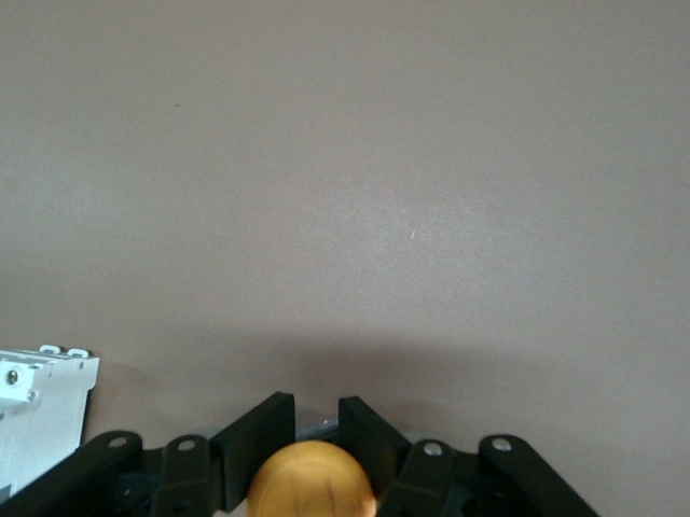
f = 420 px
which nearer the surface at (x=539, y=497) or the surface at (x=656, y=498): the surface at (x=539, y=497)
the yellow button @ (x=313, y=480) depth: 12 cm
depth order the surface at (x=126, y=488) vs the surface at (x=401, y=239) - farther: the surface at (x=401, y=239)
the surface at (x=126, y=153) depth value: 24 cm
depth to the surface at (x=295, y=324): 22 cm
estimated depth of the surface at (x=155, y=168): 24 cm
